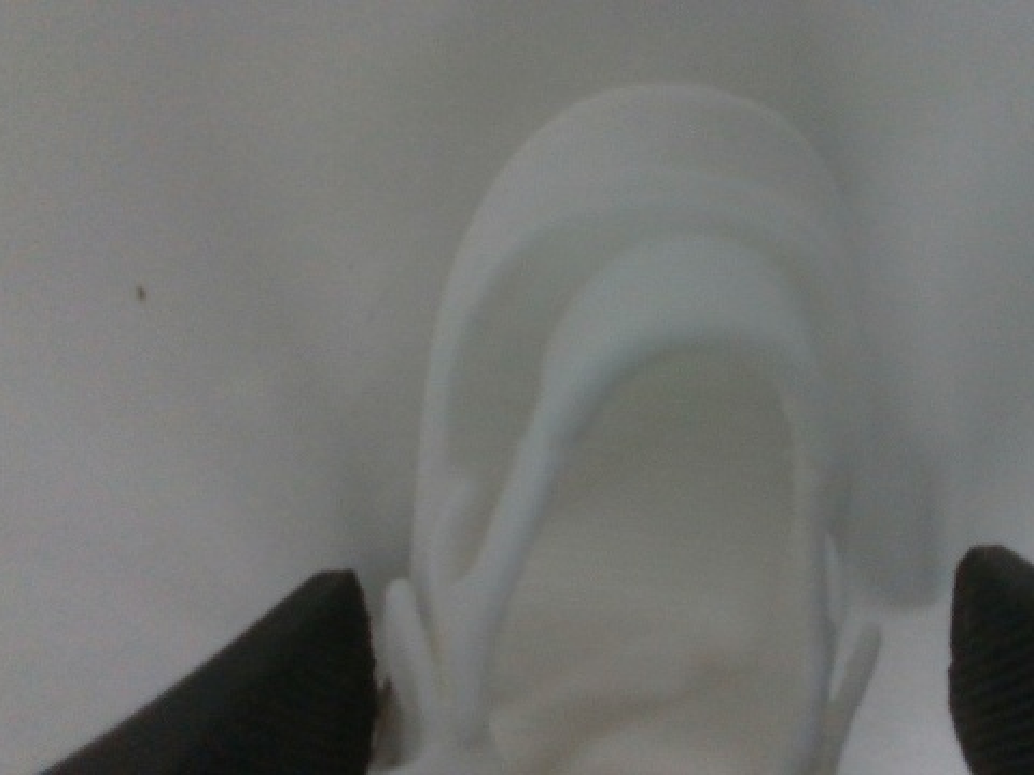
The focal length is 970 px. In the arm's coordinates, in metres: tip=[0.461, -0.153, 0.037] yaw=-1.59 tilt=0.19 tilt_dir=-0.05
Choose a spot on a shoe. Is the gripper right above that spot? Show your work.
Shoe: at (638, 369)
Spot straight below the gripper: (678, 618)
Error right in the image ~ -0.003 m
Error up in the image ~ 0.032 m
Image right, in the arm's axes = (cos(yaw), sin(yaw)) = (cos(-1.59), sin(-1.59)) = (-0.019, -1.000)
Image up, in the arm's axes = (-sin(yaw), cos(yaw)) = (1.000, -0.019)
Move = error right * image right + error up * image up = -0.003 * (-0.019, -1.000) + 0.032 * (1.000, -0.019) = (0.032, 0.002) m
New position = tip + move = (0.461, -0.153) + (0.032, 0.002) = (0.493, -0.151) m
Distance to move = sqrt(0.032**2 + 0.002**2) = 0.032 m
Lined up (within 0.02 m)? 0.032 >= 0.02, so no
